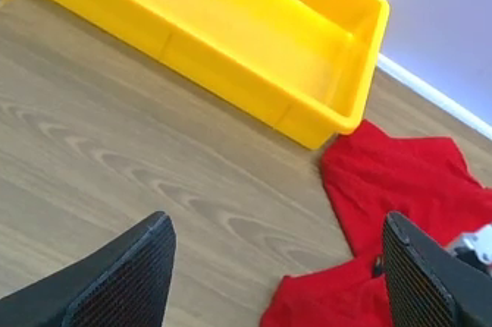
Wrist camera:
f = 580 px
1. is the yellow tray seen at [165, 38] left of the jaws
Yes.
2. If I'm looking through this camera, how far away is the yellow tray (cm)? Just the number.
50.9
